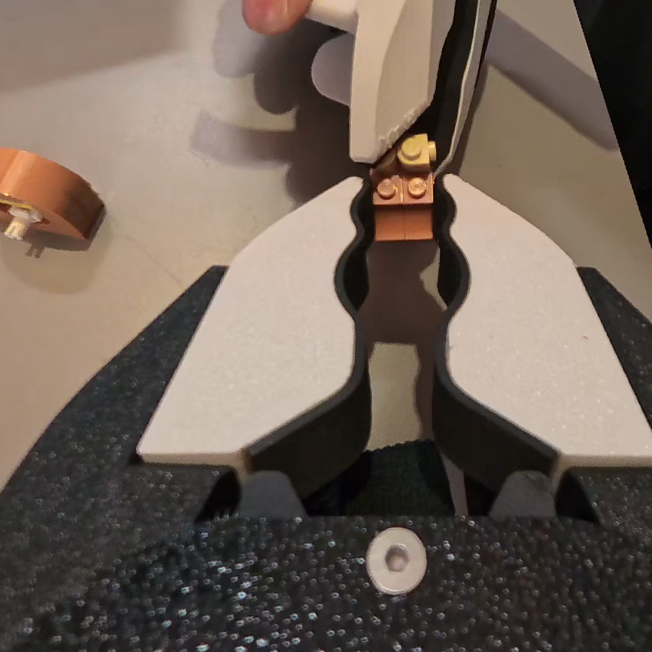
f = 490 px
As far as I can tell, the spot at pixel (x=374, y=51) is 4 in from the camera.
The camera sees the spot at pixel (x=135, y=305) at a depth of 8 in.
Of the spot at pixel (x=323, y=250) and the spot at pixel (x=520, y=37), the one with the larger depth is the spot at pixel (x=520, y=37).
The spot at pixel (x=479, y=442) is at a depth of 3 in.
Looking through the camera, the spot at pixel (x=323, y=553) is about 2 in away.
The distance from the camera to the spot at pixel (x=415, y=252) is 8 in.
